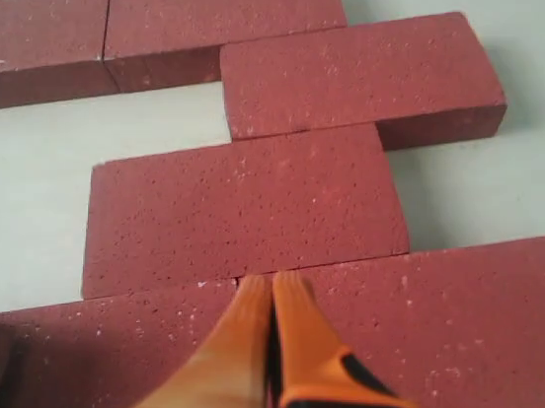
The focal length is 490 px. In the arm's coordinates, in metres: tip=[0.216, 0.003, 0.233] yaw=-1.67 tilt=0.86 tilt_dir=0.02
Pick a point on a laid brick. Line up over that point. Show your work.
Laid brick: at (418, 77)
Where the gripper would land: (311, 390)
Offset right in the picture ~ 0.099 m
Offset up in the picture ~ 0.252 m
Picture right, in the arm's axes = (cos(yaw), sin(yaw)) = (cos(-1.67), sin(-1.67)) = (-0.099, -0.995)
Picture up, in the arm's axes = (-sin(yaw), cos(yaw)) = (0.995, -0.099)
Move = offset right * picture right + offset up * picture up = 0.099 * (-0.099, -0.995) + 0.252 * (0.995, -0.099) = (0.241, -0.123) m
Target = tip + move = (0.216, 0.003) + (0.241, -0.123) = (0.457, -0.120) m
Length of the move = sqrt(0.241**2 + (-0.123)**2) = 0.271 m
Lined up to begin with (within 0.02 m)? 0.271 >= 0.02, so no
